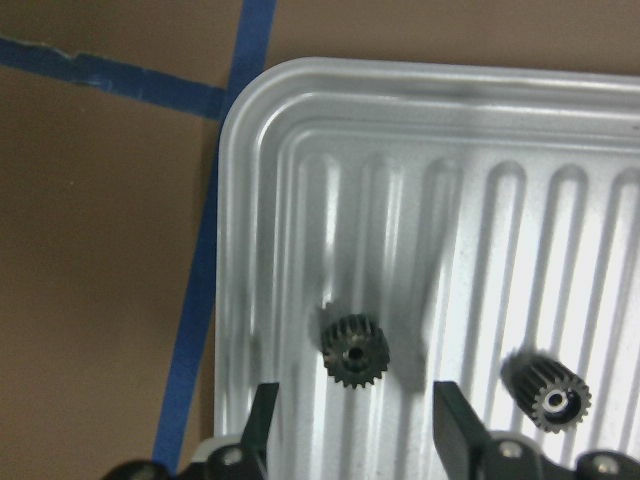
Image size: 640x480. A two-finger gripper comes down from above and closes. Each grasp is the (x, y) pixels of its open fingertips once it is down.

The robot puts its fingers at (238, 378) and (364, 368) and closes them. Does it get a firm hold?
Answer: No

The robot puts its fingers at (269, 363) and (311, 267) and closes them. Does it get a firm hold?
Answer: No

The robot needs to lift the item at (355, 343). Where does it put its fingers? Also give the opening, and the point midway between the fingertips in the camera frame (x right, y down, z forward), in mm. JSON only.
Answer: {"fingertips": [[291, 353], [419, 337]], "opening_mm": 44, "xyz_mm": [10, 37, 157]}

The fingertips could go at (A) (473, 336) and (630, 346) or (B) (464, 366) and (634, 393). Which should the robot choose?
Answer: B

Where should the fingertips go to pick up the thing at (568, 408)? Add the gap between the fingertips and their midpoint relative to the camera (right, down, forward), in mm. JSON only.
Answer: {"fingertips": [[497, 430], [600, 351]], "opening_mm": 45, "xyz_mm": [77, 54, 160]}

